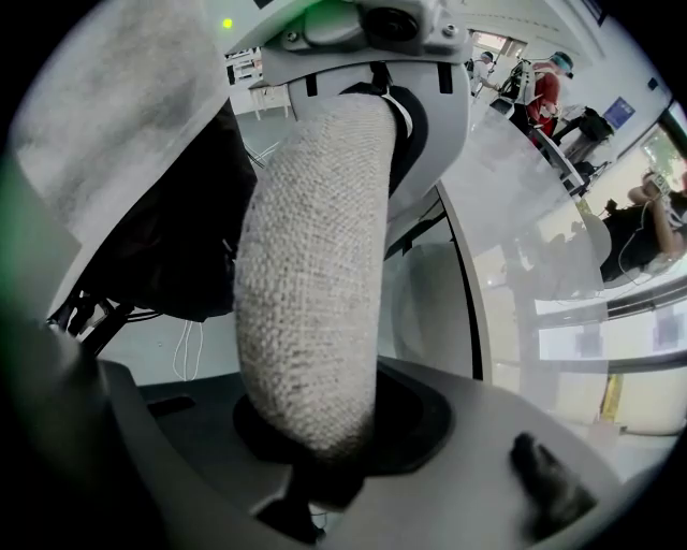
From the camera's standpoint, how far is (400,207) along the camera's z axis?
110mm

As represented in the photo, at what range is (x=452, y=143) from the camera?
0.204ft
